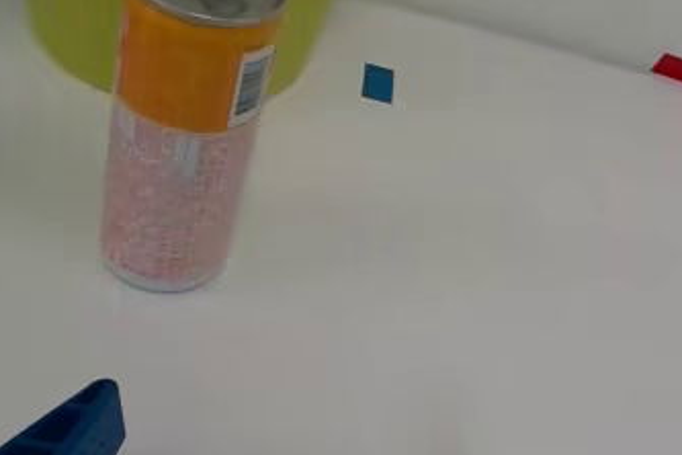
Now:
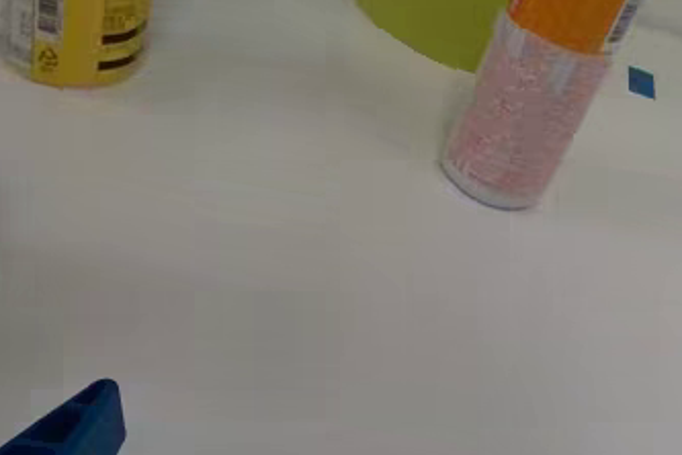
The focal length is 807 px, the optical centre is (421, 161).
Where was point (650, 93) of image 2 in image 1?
[387, 95]
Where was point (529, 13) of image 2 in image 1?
[133, 93]
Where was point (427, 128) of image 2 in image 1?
[93, 194]
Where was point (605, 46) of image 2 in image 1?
[232, 120]
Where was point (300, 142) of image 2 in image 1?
out of view
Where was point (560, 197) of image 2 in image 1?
[250, 261]
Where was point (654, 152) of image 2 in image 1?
[379, 175]
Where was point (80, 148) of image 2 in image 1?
out of view
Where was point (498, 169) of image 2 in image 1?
[150, 256]
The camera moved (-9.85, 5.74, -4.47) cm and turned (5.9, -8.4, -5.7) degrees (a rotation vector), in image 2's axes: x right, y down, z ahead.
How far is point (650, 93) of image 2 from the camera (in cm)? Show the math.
Match in image 1: (387, 95)
Lens distortion: small
Corrected for the turn = (387, 95) rotated by (-5.9, 8.4, 5.7) degrees = (508, 181)
Shift in x = 508 - 650 = -142 px
Pixels from centre = 508 - 421 = 87 px
Depth = (focal length · move right - pixels from centre · move ahead) / shift = (807 · (-9.85) - 87 · (-4.47)) / (-142) = (-7948.95 - (-388.89)) / (-142) = -7560.06 / (-142) = 53.2 cm
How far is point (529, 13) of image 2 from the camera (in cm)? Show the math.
Match in image 1: (133, 93)
Lens distortion: small
Corrected for the turn = (133, 93) rotated by (-5.9, 8.4, 5.7) degrees = (265, 156)
Shift in x = 265 - 529 = -264 px
Pixels from centre = 265 - 421 = -156 px
Depth = (focal length · move right - pixels from centre · move ahead) / shift = (807 · (-9.85) - (-156) · (-4.47)) / (-264) = (-7948.95 - 697.32) / (-264) = -8646.27 / (-264) = 32.8 cm
